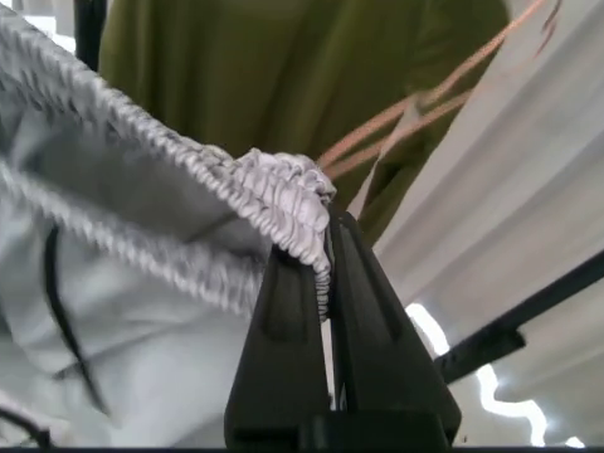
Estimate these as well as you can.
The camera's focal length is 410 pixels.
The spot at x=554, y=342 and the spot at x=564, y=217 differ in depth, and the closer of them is the spot at x=564, y=217.
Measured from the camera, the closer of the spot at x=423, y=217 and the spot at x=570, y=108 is the spot at x=570, y=108.
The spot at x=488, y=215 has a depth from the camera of 109.8 centimetres.
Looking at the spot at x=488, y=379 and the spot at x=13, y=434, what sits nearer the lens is the spot at x=13, y=434.
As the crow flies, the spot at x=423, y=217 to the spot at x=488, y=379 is 60.0 centimetres.
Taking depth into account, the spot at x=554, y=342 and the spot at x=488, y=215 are 43.2 centimetres apart.
